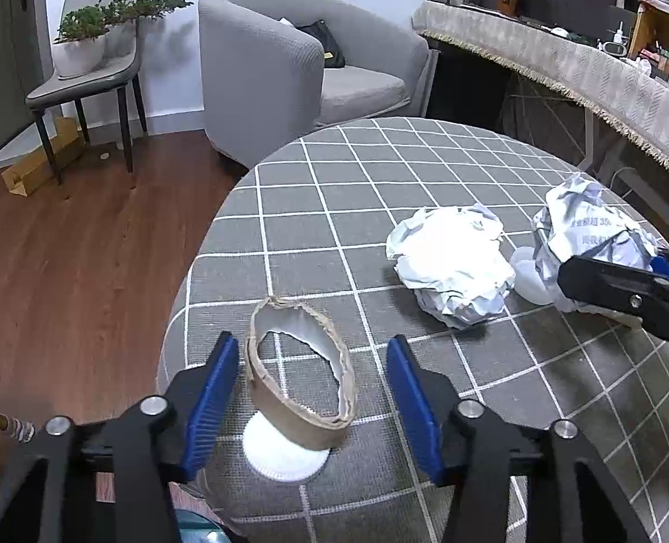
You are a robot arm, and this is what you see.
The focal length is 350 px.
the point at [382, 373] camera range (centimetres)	14.0
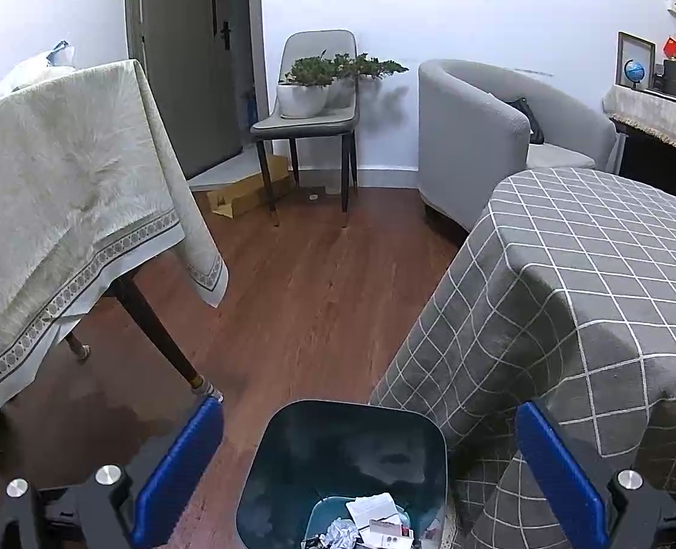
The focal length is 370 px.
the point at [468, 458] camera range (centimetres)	43.8
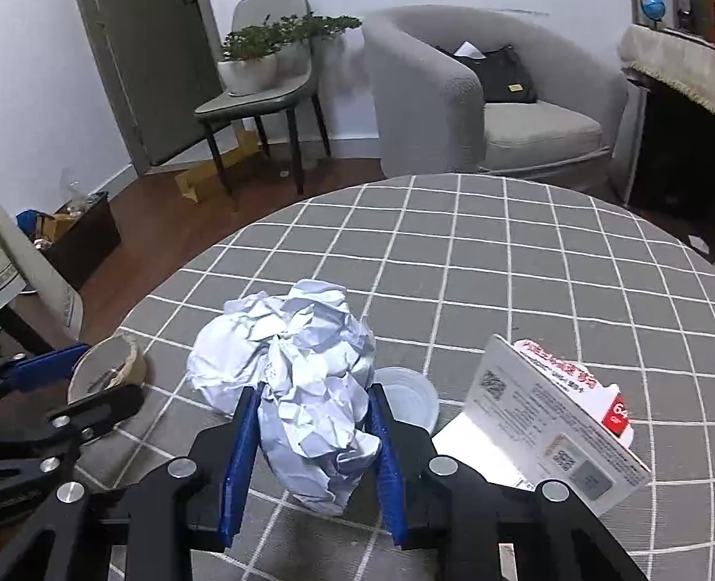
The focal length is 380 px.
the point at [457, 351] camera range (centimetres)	18.7
